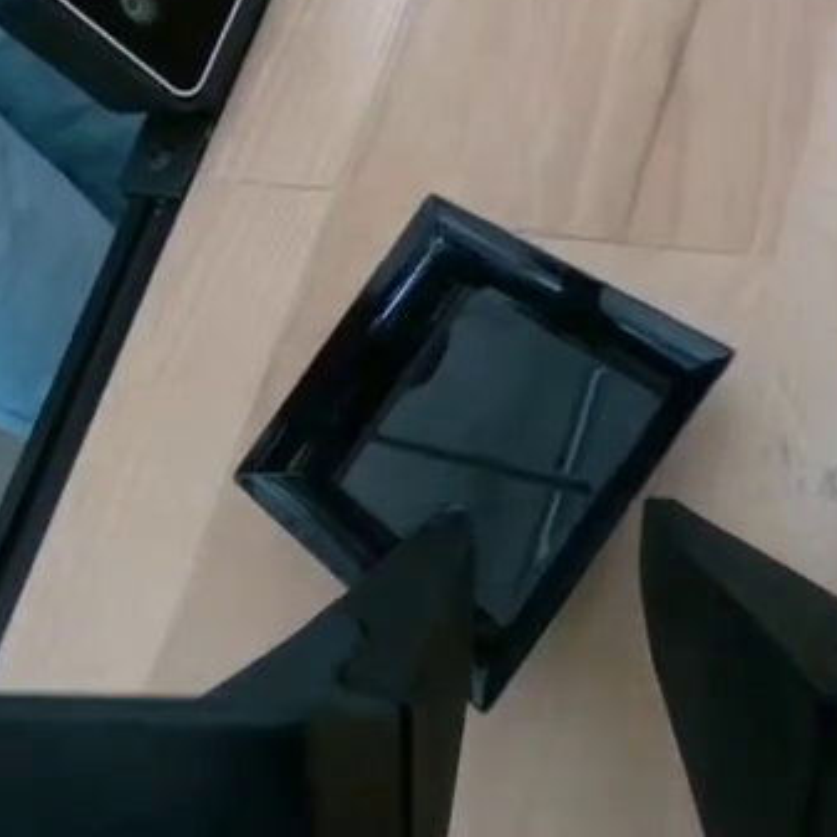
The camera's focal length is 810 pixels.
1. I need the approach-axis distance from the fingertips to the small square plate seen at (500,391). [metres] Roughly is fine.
0.04 metres
